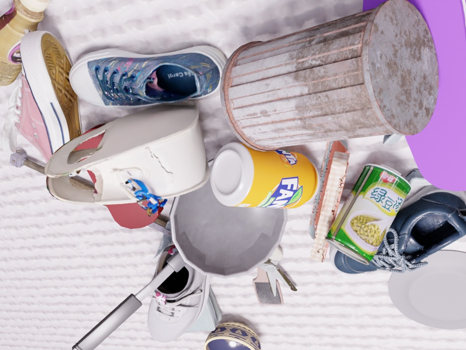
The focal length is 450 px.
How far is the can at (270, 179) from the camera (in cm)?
58.6
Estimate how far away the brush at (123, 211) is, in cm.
70.6
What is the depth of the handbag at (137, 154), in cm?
57.4
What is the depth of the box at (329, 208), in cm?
63.1
